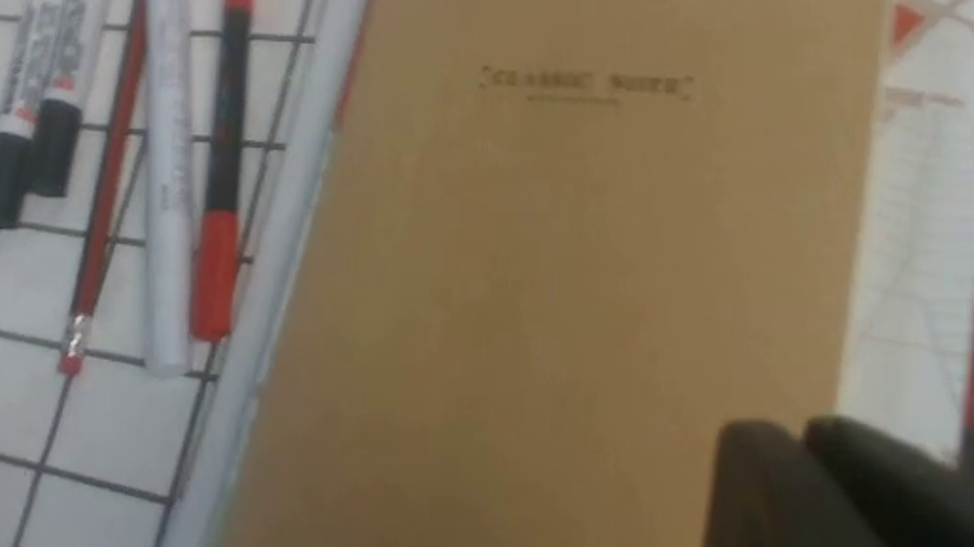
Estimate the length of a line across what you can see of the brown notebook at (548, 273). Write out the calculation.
Physical span: about 14.9 cm
Endpoints: (316, 207), (840, 356)
Apparent span = sqrt((840 - 316)^2 + (356 - 207)^2) = 545 px
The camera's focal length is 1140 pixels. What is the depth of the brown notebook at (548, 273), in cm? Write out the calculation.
Distance from the camera = focal length * physical span / apparent span = 1140 * 14.9 / 545 = 31.2 cm
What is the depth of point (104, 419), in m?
0.358
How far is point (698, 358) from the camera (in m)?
0.287
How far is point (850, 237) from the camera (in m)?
0.285
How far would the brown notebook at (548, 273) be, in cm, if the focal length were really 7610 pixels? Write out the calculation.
Distance from the camera = focal length * physical span / apparent span = 7610 * 14.9 / 545 = 208.1 cm
